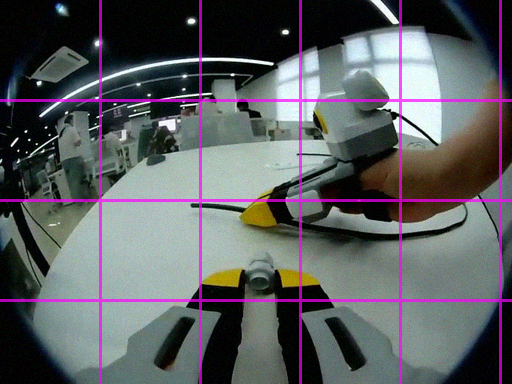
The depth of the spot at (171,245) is 16.1 cm.
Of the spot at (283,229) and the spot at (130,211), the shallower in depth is the spot at (283,229).
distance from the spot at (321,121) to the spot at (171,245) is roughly 19.5 cm
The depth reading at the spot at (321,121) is 13.3 cm.
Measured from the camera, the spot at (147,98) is 434.2 cm away.
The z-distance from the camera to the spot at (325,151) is 71.8 cm.
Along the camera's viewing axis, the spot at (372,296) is 9.2 cm out.
